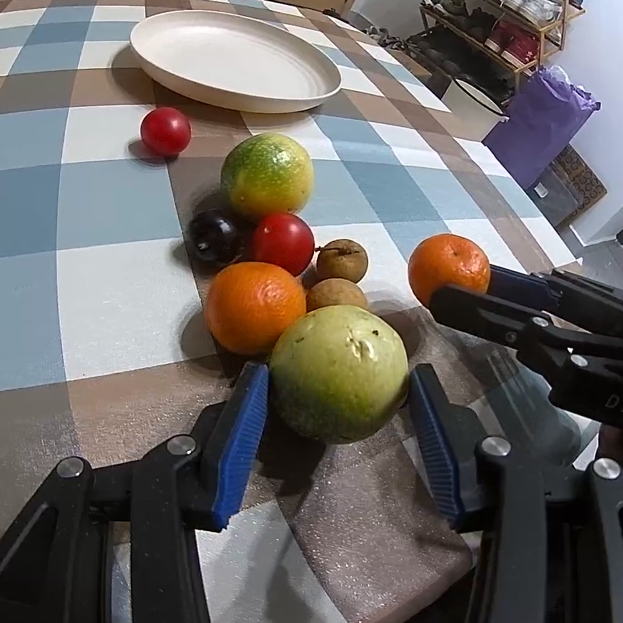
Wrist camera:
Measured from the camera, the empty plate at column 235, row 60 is 12.4 inches away.
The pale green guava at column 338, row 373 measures 1.7 inches across.
